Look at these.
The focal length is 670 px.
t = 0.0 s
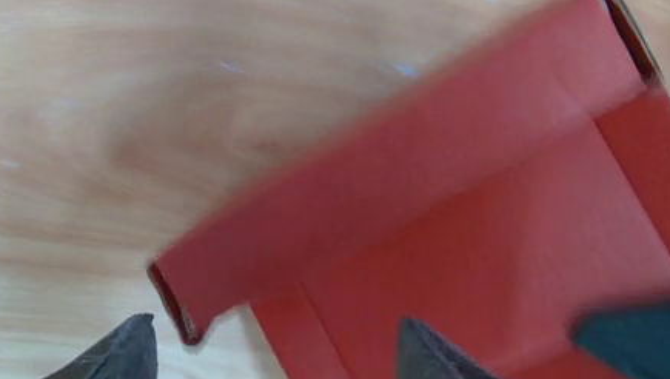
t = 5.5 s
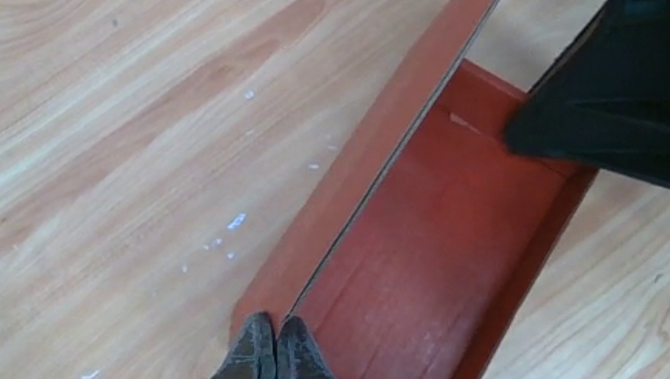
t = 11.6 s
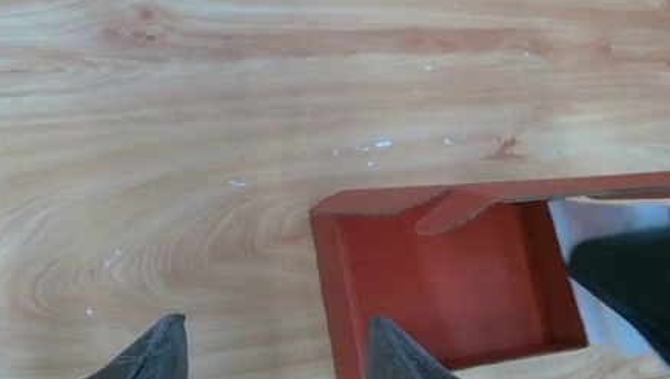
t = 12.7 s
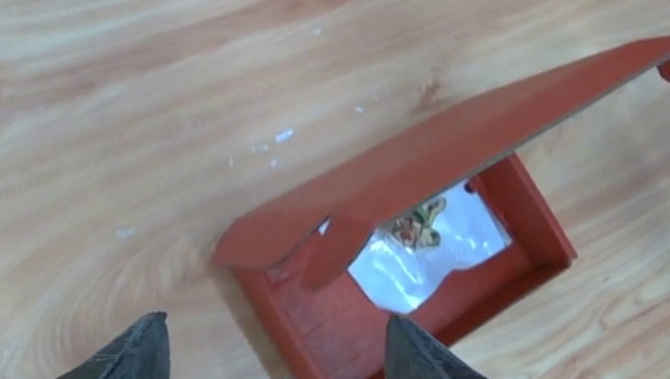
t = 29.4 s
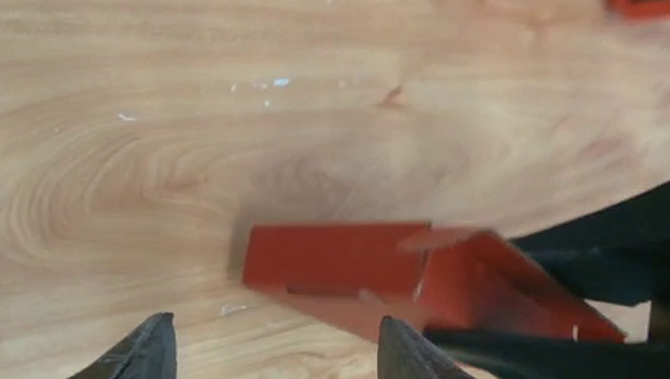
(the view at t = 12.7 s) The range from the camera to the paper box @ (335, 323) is 268 millimeters.
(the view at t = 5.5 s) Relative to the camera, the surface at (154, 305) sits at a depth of 243 millimeters.
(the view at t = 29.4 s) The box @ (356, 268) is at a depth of 222 millimeters.
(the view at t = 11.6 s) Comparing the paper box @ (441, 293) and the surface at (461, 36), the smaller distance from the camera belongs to the paper box @ (441, 293).
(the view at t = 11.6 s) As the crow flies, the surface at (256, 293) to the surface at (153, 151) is 75 millimeters.
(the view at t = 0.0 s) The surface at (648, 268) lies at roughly 211 millimeters from the camera.
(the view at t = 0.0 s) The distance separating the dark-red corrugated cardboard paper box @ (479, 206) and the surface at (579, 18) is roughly 64 millimeters.
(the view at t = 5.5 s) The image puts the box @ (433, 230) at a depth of 259 millimeters.
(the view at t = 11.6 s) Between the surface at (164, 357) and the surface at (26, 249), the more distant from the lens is the surface at (26, 249).
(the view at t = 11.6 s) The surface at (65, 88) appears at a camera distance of 271 millimeters.
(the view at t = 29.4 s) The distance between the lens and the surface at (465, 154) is 395 millimeters.
